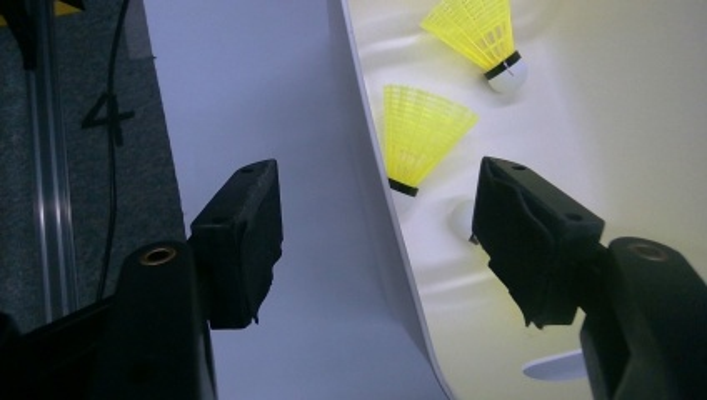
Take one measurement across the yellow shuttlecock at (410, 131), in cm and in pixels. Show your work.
Physical size ≈ 4.8 cm
Edge pixels: (384, 109), (442, 157)
Size in the image = sqrt((442 - 384)^2 + (157 - 109)^2) = 75 px
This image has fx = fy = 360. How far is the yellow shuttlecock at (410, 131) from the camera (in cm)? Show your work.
Distance = focal length * physical size / size in the image = 360 * 4.8 / 75 = 23.0 cm
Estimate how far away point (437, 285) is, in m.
0.251
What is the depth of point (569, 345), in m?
0.247
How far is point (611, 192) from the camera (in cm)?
25.0
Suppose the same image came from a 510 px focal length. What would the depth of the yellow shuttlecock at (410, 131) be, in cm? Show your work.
Distance = focal length * physical size / size in the image = 510 * 4.8 / 75 = 32.6 cm
